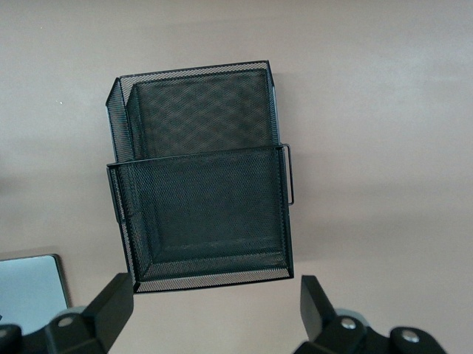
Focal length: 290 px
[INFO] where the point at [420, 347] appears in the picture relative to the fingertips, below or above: below
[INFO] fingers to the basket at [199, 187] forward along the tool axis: 0.391m
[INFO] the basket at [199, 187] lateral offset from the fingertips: 0.060m to the left
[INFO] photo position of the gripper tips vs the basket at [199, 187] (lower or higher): lower
